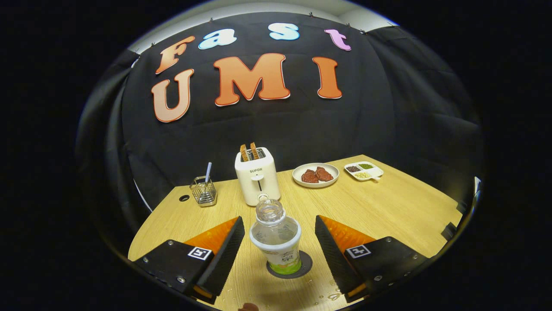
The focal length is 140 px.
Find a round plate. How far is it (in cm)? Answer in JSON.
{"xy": [330, 169], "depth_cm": 60.6}
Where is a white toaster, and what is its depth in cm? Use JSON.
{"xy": [255, 171], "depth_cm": 39.6}
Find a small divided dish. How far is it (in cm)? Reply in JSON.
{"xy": [372, 172], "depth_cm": 52.4}
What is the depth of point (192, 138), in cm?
61.1
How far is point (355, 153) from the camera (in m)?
0.854
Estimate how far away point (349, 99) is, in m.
0.733
